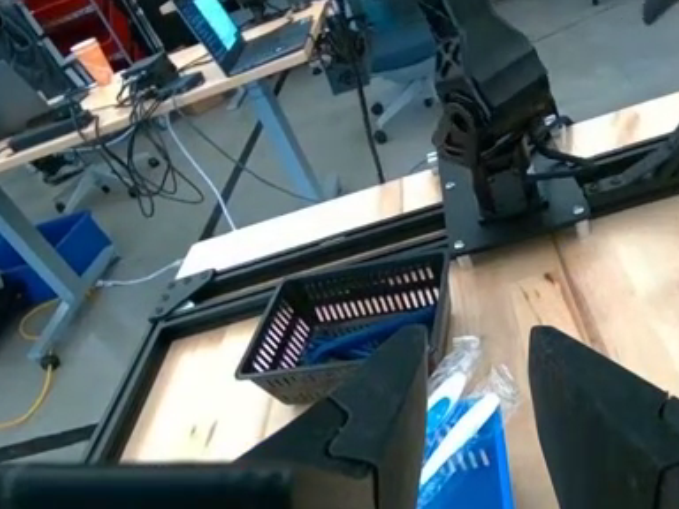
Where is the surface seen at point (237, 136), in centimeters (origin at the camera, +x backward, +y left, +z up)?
(-369.9, 61.4, 73.1)

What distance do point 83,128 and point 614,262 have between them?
1820 mm

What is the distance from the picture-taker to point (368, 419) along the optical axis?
0.070 meters

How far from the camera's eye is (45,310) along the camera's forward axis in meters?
2.890

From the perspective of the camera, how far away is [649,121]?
57.5cm

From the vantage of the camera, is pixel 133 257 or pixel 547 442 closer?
pixel 547 442

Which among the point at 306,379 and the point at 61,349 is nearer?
the point at 306,379

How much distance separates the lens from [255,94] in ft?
6.999

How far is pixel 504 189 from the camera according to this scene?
0.483m

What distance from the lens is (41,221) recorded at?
3.321 metres

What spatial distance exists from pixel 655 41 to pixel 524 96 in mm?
2899

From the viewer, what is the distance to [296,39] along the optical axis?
1.968 m

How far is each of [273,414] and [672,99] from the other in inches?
20.99

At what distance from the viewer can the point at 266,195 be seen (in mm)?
2931

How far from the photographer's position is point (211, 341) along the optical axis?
0.582m

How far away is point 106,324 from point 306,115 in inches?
67.36

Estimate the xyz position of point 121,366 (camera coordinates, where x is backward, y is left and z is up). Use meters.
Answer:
(-2.248, 0.790, -0.414)

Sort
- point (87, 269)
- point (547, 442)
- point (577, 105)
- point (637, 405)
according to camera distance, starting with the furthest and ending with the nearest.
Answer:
point (87, 269), point (577, 105), point (547, 442), point (637, 405)

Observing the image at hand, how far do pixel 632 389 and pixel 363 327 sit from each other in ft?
1.399

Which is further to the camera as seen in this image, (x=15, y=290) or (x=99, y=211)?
(x=99, y=211)

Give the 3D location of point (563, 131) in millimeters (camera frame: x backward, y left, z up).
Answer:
(-628, -257, 142)

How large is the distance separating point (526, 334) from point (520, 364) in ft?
0.093

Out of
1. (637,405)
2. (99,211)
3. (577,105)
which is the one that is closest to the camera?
(637,405)
